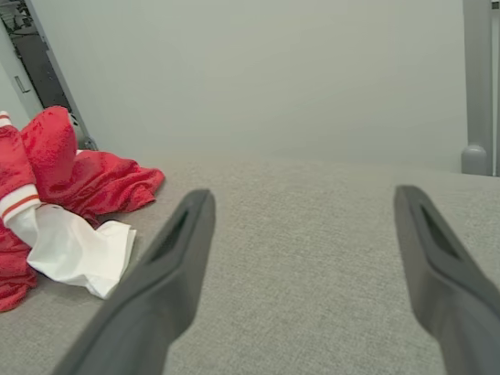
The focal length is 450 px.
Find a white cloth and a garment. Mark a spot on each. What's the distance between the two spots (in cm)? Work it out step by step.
White cloth: pixel (79, 253), depth ≈ 35.9 cm
Garment: pixel (22, 169), depth ≈ 34.7 cm
Offset in the image plane ≈ 7.8 cm
Depth offset = 35.9 - 34.7 = 1.2 cm
Distance = √(offset in the image plane² + depth offset²) = √(7.8² + 1.2²) = 7.9 cm
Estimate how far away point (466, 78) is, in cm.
67.1
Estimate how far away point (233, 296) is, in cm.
31.4
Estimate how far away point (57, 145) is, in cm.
39.8
